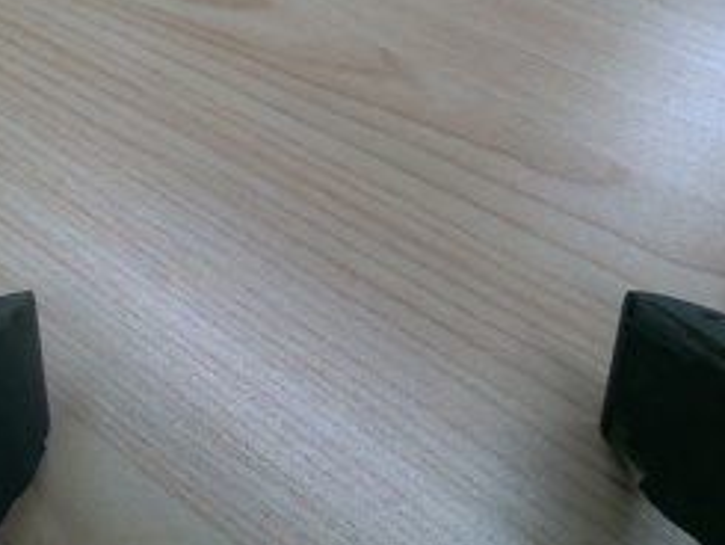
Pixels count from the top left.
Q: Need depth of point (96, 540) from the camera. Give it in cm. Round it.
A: Seen from the camera, point (96, 540) lies at a depth of 9 cm.
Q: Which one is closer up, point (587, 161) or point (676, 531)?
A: Looking at point (587, 161) and point (676, 531), what sits nearer the lens is point (676, 531).
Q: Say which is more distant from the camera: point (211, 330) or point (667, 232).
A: Ranking point (211, 330) and point (667, 232) by depth, the farther comes out as point (667, 232).
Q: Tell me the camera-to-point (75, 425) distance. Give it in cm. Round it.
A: Along the camera's viewing axis, point (75, 425) is 9 cm out.
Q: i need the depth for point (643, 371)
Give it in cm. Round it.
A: The camera is separated from point (643, 371) by 9 cm.
